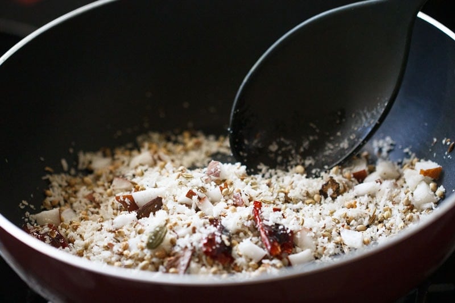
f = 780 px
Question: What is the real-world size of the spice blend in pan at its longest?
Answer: Estimated 196 millimetres.

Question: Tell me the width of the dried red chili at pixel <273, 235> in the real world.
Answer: It's about 12 millimetres across.

